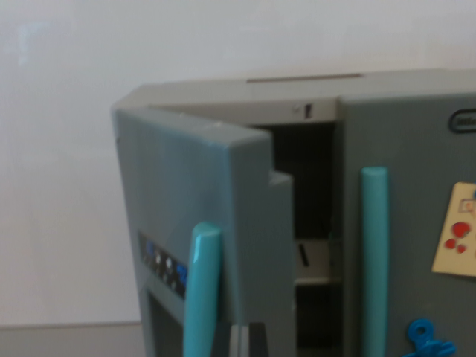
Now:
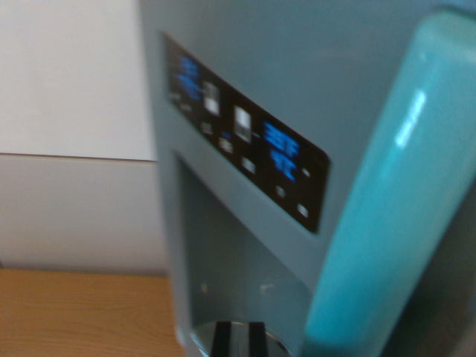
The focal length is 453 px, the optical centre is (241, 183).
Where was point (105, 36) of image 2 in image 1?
[102, 235]
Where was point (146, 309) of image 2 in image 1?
out of view
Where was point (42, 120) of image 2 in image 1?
[53, 299]
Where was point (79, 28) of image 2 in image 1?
[85, 232]
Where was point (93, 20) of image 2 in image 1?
[94, 226]
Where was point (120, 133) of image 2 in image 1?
[110, 303]
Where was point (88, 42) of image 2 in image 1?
[90, 240]
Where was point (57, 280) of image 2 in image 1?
out of view
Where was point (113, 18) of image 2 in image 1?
[108, 224]
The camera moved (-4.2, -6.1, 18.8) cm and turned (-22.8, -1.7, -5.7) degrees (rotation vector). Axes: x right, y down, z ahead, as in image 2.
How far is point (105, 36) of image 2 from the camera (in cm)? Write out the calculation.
Same point in image 1: (102, 235)
Lens distortion: small
Corrected for the turn = (102, 235) rotated by (22.8, 1.7, 5.7) degrees = (116, 37)
Parallax in x = 116 - 105 = 11 px
Pixels from centre = 116 - 241 = -125 px
Depth = (focal length * move right - pixels from centre * move ahead) / parallax = (453 * (-4.2) - (-125) * 18.8) / 11 = (-1902.6 - (-2350)) / 11 = 447.4 / 11 = 40.7 cm
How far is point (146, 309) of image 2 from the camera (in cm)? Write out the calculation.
Same point in image 1: out of view, so can't triangulate
Estimated depth: about 55.7 cm
